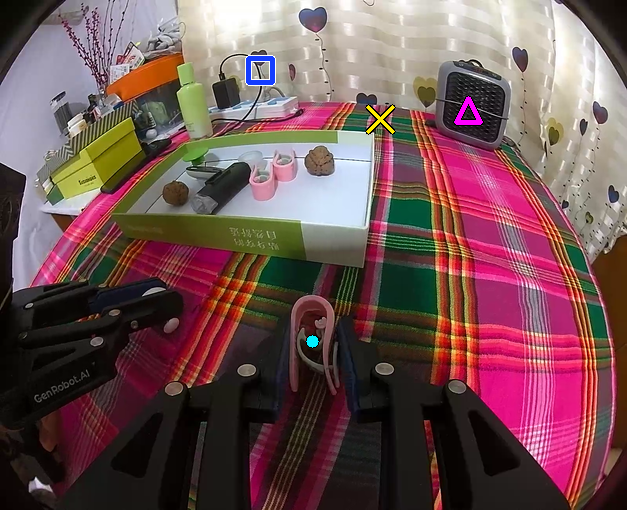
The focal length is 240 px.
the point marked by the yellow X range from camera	346 millimetres.
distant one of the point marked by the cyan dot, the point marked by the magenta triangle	The point marked by the magenta triangle.
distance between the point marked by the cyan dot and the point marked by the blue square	642 millimetres.
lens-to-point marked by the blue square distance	458 millimetres.
